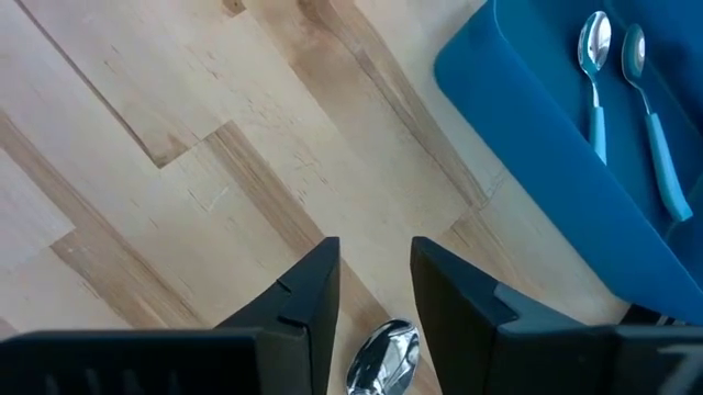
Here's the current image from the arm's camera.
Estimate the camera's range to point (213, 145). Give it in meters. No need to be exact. 0.18 m
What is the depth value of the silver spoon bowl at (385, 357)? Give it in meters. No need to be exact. 0.19 m
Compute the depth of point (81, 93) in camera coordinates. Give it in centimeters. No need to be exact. 17 cm
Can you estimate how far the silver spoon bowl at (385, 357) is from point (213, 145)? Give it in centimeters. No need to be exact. 14 cm
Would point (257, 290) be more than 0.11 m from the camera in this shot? yes
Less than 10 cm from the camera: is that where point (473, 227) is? no
